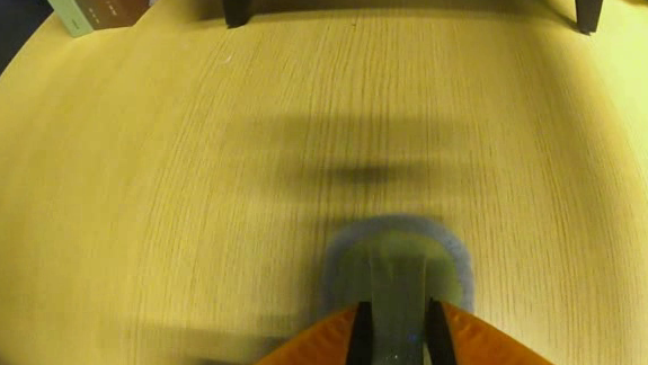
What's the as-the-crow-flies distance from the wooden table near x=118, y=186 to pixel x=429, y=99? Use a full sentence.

A straight line from the wooden table near x=118, y=186 to pixel x=429, y=99 would be 238 millimetres long.

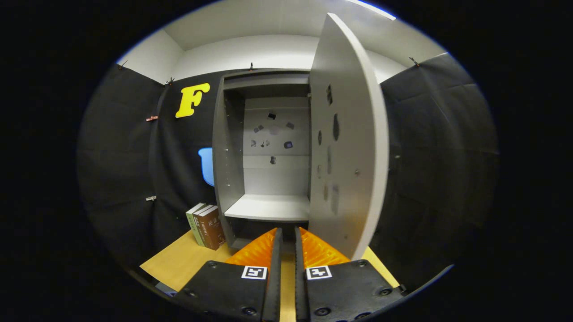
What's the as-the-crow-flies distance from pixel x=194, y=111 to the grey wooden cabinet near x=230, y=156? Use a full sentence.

A straight line from pixel x=194, y=111 to the grey wooden cabinet near x=230, y=156 would be 636 millimetres long.

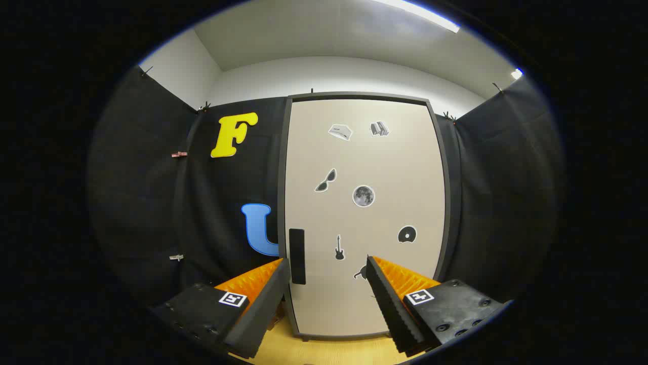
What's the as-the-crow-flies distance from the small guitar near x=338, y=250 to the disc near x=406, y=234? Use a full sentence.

A straight line from the small guitar near x=338, y=250 to the disc near x=406, y=234 would be 148 millimetres long.

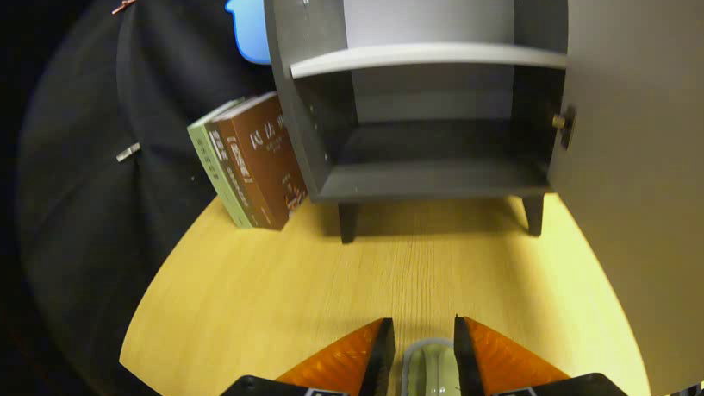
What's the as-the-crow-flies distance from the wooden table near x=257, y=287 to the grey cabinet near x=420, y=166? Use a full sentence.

A straight line from the wooden table near x=257, y=287 to the grey cabinet near x=420, y=166 would be 362 millimetres long.

